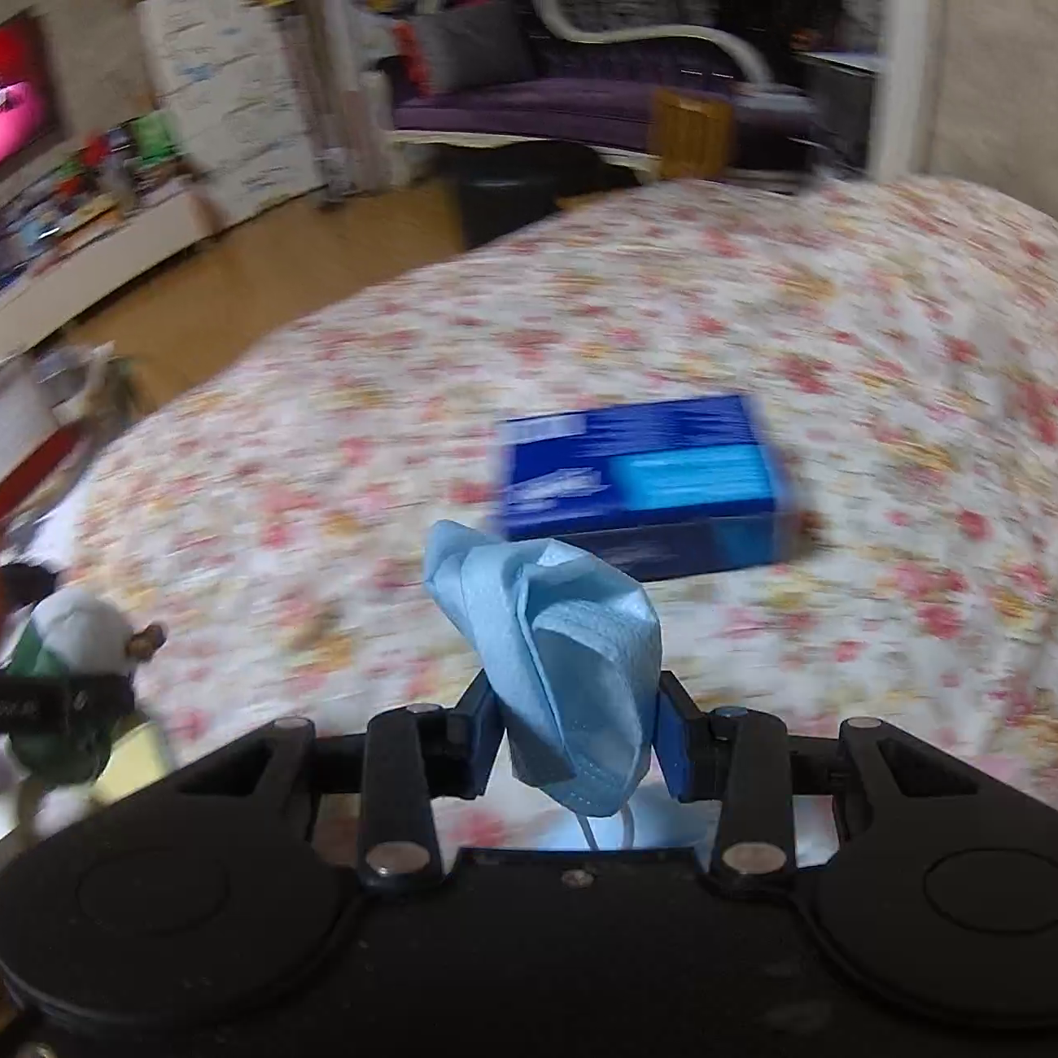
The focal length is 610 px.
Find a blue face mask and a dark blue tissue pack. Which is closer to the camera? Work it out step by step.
Blue face mask: pixel (561, 630), depth ~ 11.6 cm
Dark blue tissue pack: pixel (666, 490), depth ~ 29.3 cm
Comparison: 11.6 < 29.3
Answer: blue face mask
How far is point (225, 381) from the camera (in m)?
0.513
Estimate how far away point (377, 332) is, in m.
0.525
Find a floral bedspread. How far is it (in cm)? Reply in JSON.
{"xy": [986, 405], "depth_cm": 38.6}
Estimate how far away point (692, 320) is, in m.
0.466
